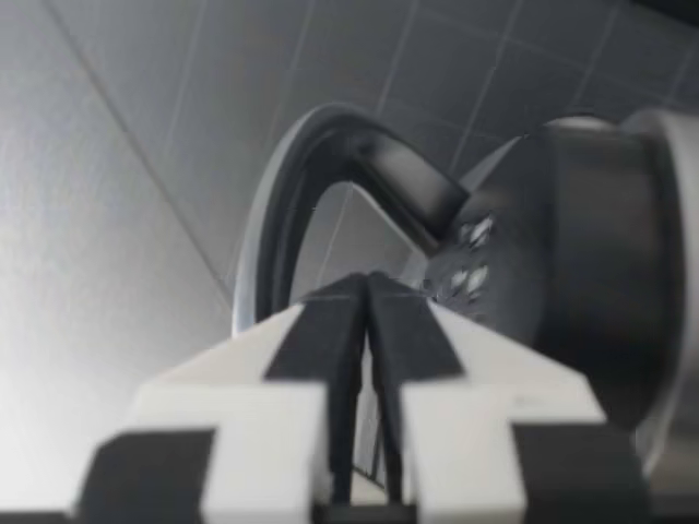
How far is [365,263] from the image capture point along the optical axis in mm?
387

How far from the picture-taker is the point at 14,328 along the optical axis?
1.282 feet

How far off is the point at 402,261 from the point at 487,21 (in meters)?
0.133

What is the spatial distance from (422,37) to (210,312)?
18.8cm

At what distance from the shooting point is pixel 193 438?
0.060 metres

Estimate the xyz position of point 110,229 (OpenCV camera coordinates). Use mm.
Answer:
(-138, -15, 369)

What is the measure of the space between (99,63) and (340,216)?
5.53 inches

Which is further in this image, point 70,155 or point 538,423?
point 70,155

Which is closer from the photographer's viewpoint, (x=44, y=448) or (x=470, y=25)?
(x=470, y=25)

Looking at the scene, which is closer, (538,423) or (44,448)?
(538,423)

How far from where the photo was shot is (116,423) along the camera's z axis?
0.419 meters

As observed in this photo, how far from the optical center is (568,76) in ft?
1.160

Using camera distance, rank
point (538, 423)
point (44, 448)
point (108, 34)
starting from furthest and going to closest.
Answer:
point (44, 448), point (108, 34), point (538, 423)

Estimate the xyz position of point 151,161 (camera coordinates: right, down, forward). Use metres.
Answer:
(-0.112, -0.050, 0.356)

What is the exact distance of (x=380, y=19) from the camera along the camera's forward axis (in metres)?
0.336

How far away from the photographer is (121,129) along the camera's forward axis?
349 millimetres

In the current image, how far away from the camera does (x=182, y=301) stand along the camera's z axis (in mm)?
389

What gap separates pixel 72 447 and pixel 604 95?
1.213 ft

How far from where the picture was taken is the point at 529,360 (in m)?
0.075

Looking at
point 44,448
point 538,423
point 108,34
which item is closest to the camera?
point 538,423

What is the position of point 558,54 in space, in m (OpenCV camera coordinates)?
(0.094, -0.102, 0.348)

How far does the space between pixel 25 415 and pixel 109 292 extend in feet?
0.337

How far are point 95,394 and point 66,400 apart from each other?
18 millimetres
